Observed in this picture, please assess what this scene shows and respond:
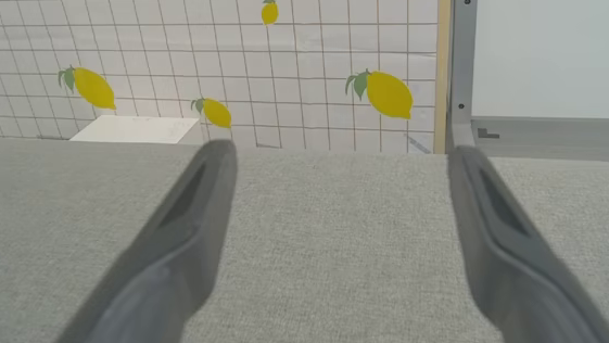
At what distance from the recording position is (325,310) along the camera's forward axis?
0.300 metres

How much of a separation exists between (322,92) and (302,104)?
0.156ft

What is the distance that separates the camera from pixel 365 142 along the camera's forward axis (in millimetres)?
991

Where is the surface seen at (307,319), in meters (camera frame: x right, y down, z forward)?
(0.002, 0.078, 0.296)

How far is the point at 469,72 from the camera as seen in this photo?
3.247 ft

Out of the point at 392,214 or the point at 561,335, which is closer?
the point at 561,335

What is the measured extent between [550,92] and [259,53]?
0.565 meters

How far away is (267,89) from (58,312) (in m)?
0.708

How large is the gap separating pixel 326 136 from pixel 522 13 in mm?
427

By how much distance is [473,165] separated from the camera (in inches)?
3.91

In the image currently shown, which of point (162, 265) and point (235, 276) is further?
point (235, 276)

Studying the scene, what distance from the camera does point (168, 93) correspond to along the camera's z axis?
1041 mm

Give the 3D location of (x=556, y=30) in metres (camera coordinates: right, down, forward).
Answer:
(0.465, -0.258, 0.950)

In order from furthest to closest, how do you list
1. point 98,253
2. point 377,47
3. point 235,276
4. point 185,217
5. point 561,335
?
1. point 377,47
2. point 98,253
3. point 235,276
4. point 185,217
5. point 561,335

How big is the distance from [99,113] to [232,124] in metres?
0.291

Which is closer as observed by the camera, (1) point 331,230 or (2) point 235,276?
(2) point 235,276

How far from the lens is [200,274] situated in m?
0.088

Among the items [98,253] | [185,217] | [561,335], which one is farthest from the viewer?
[98,253]

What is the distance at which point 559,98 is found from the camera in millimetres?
1018

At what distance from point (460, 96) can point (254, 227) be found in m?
0.750

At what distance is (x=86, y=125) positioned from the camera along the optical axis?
113.4 centimetres

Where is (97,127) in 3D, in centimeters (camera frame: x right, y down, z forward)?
(-40.4, -8.7, 106.0)

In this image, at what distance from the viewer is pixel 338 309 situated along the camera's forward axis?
29.9 centimetres
